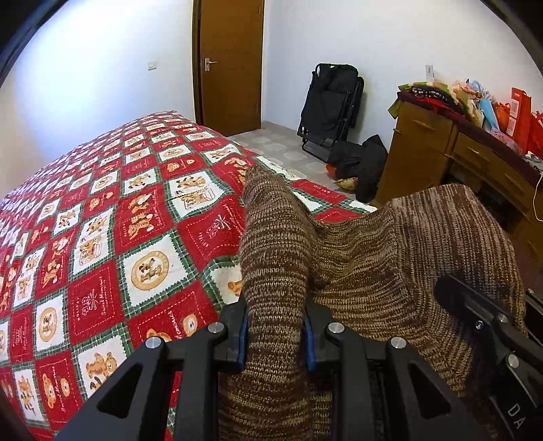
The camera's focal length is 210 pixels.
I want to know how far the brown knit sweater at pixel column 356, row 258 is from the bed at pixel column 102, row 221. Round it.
36 cm.

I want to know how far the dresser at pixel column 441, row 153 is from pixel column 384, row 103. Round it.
79 cm.

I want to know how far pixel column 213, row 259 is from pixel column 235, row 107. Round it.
239 cm.

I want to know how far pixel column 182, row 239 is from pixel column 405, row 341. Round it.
23 cm.

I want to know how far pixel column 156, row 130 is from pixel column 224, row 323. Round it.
77 cm.

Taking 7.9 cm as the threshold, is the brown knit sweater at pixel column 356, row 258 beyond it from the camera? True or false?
True.

